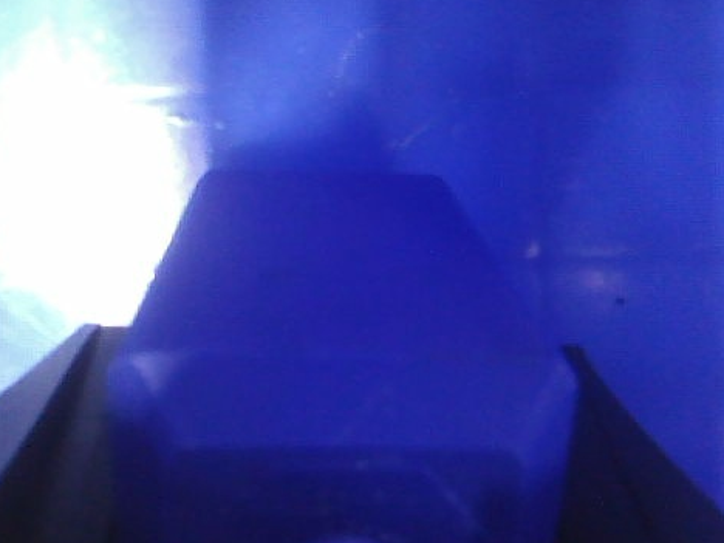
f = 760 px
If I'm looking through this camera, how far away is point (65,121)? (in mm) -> 146 millimeters or so.
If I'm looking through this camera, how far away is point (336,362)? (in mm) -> 72 millimeters or so.
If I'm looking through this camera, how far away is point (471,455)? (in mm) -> 70 millimeters or so.
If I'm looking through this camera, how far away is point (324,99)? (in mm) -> 147 millimeters or so.
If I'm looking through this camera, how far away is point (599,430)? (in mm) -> 93 millimeters or so.
